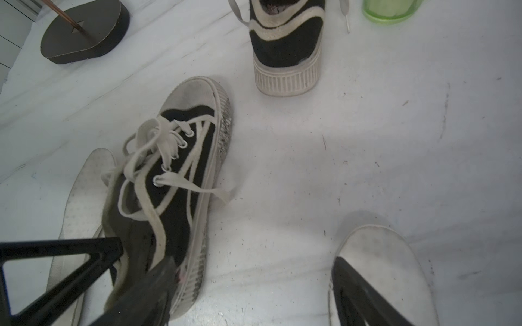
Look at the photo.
lateral correction for the shoe seen at x=174, y=183	left
